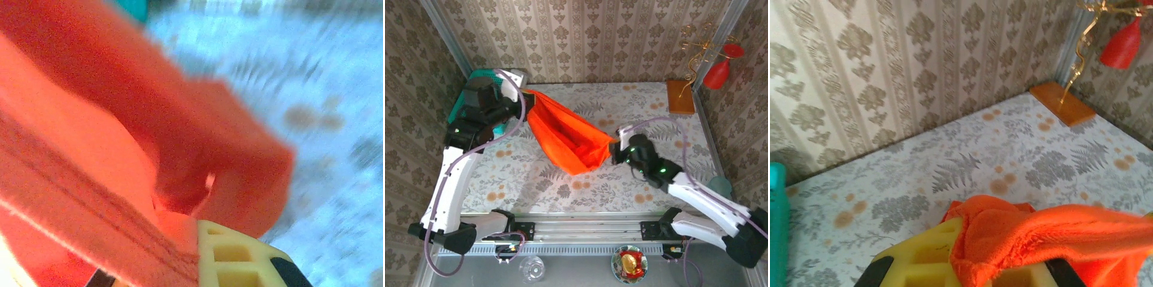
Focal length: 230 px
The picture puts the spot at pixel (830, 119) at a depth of 53.3cm.
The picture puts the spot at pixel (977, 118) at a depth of 76.1cm.
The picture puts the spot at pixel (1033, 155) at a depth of 66.1cm.
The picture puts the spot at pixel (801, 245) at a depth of 47.3cm.
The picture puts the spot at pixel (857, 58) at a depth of 48.2cm.
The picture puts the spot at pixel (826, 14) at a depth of 40.5cm.
